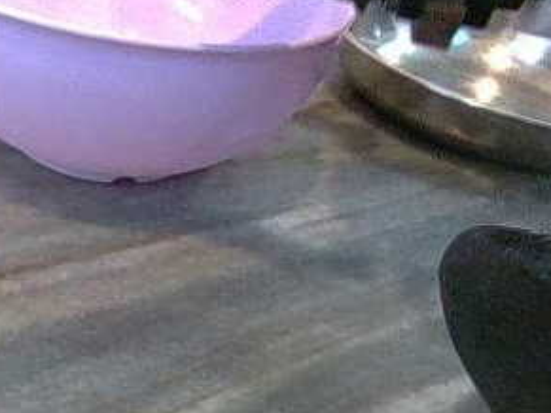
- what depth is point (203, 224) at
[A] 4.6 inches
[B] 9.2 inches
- [B] 9.2 inches
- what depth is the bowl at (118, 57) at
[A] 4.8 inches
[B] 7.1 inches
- [B] 7.1 inches
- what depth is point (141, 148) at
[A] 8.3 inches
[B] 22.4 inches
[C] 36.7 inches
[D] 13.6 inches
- [A] 8.3 inches
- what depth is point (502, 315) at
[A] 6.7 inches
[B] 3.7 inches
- [B] 3.7 inches
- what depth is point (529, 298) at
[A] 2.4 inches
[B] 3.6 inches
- [B] 3.6 inches
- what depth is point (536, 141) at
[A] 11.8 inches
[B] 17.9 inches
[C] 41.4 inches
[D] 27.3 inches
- [A] 11.8 inches
